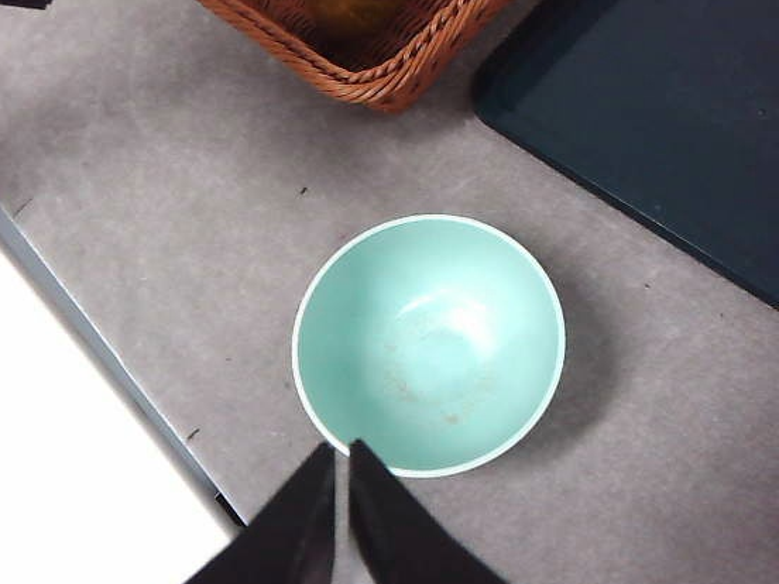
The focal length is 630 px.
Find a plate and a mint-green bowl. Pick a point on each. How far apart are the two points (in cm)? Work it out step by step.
Plate: at (666, 100), depth: about 33.5 cm
Mint-green bowl: at (429, 343), depth: about 33.0 cm
Difference across the image: about 17.8 cm
Depth difference = 33.5 - 33.0 = 0.5 cm
Distance = sqrt(difference across the image^2 + depth difference^2) = sqrt(17.8^2 + 0.5^2) = 17.8 cm
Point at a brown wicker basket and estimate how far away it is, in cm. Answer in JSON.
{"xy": [356, 37], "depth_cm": 39.1}
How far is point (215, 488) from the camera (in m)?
0.347
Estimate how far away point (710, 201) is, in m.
0.312
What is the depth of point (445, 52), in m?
0.363
